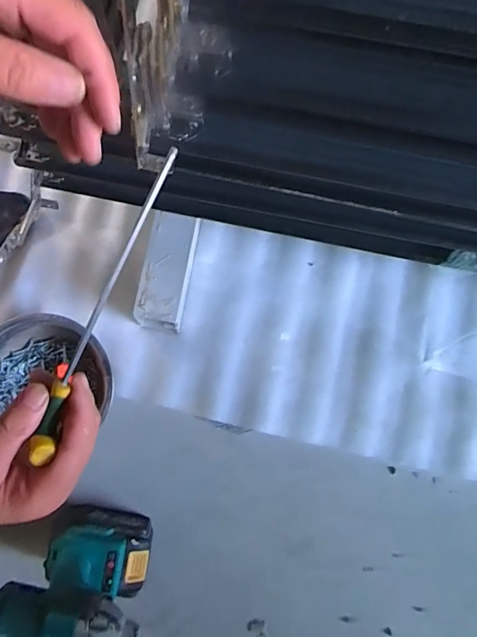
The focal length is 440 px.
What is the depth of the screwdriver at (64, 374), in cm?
26.4
